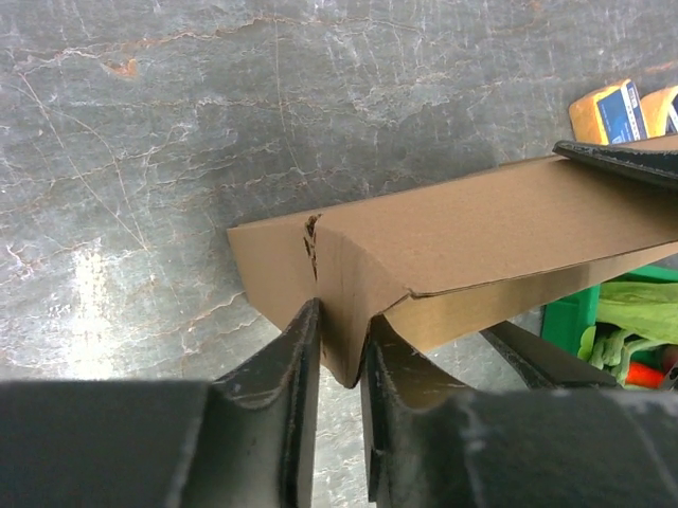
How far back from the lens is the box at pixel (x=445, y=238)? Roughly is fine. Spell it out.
One hundred twenty-eight millimetres.
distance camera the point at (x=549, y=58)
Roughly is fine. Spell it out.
Four hundred twenty-six millimetres.
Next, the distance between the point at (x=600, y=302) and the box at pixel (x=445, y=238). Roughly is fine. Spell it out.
Three hundred sixty-one millimetres.
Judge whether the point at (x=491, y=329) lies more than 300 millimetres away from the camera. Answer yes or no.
No.
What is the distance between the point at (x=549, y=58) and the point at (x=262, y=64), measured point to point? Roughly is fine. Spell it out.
Three hundred four millimetres.
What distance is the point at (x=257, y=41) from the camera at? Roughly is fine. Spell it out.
Three hundred seven millimetres.
